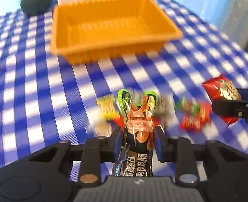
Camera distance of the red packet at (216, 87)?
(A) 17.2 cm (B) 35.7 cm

A

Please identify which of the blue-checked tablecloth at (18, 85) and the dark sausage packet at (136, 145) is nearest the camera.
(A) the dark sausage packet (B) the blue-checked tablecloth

A

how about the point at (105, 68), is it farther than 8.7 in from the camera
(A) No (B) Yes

B

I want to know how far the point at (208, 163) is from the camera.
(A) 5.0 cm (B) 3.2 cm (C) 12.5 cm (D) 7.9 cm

D

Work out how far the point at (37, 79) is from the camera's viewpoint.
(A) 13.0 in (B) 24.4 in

A

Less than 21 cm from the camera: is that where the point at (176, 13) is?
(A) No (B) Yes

A

